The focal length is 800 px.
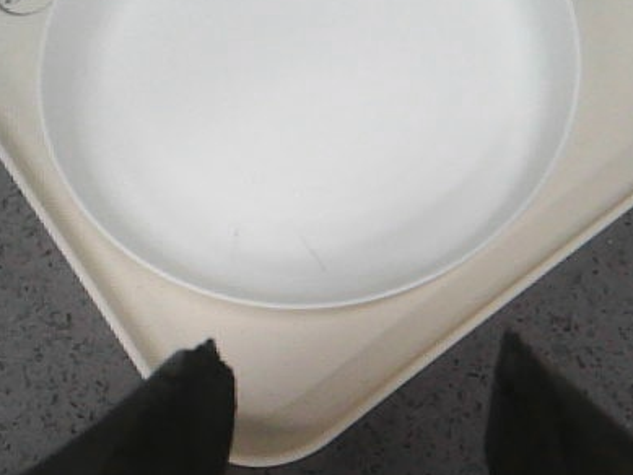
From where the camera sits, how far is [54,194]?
28.1 cm

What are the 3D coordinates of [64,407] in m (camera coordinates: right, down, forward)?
(-0.080, 0.054, 0.260)

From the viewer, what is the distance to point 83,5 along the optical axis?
0.293 m

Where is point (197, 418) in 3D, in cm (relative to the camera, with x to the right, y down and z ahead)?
(-1.6, 2.4, 10.9)

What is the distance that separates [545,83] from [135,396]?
8.54 inches

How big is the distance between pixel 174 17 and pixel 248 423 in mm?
155

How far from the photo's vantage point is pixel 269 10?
0.302 metres

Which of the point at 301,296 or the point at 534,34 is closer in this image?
the point at 301,296

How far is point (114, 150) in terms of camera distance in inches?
11.16

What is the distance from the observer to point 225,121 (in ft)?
0.943

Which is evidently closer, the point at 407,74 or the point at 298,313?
the point at 298,313

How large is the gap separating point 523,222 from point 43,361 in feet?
0.539

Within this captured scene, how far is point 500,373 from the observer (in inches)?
4.54

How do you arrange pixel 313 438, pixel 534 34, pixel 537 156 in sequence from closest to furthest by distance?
1. pixel 313 438
2. pixel 537 156
3. pixel 534 34

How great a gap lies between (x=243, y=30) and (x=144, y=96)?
45 millimetres

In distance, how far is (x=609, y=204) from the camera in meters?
0.265

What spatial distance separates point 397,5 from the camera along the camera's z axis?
0.979 feet

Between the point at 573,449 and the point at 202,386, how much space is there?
50 millimetres

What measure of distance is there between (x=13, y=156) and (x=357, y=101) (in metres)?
0.120

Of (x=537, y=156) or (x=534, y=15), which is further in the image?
(x=534, y=15)

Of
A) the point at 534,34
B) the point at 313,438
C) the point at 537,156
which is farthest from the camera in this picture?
the point at 534,34

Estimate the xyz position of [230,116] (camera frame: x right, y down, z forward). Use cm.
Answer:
(-3.1, -4.4, 28.8)

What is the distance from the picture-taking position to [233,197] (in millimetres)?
277
